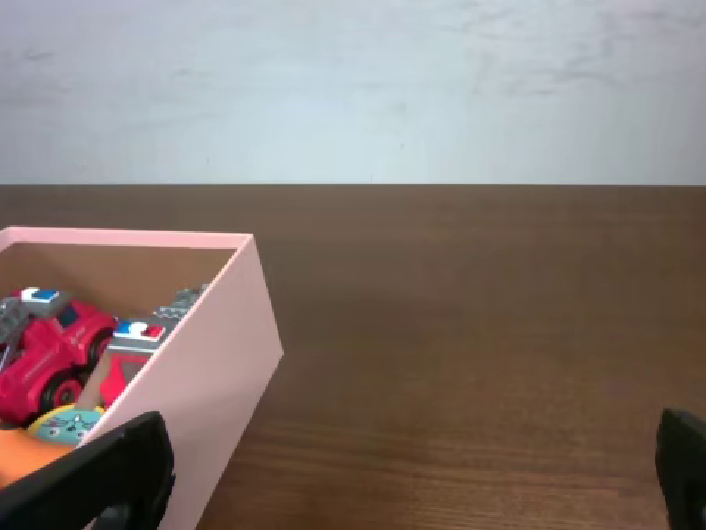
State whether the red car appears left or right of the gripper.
left
